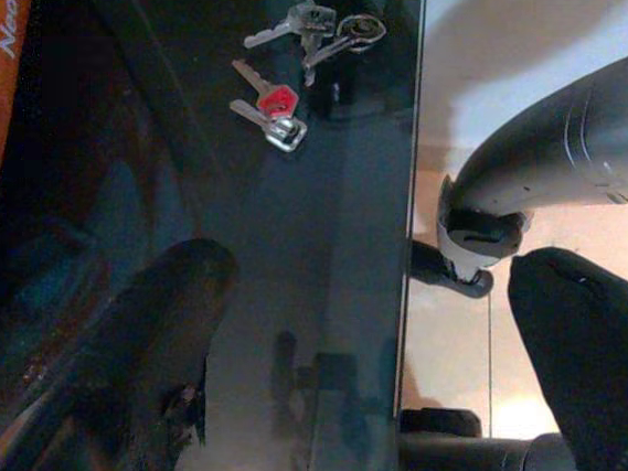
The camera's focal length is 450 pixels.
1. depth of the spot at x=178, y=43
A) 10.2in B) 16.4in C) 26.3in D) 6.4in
A)
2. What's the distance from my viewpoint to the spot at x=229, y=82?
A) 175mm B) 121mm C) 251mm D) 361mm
C)
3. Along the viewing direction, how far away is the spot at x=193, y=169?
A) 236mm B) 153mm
A)
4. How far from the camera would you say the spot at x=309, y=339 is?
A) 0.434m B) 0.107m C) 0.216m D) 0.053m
C)
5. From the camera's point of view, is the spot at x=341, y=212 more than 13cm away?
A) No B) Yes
B)
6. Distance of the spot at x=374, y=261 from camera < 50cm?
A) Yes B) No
A)
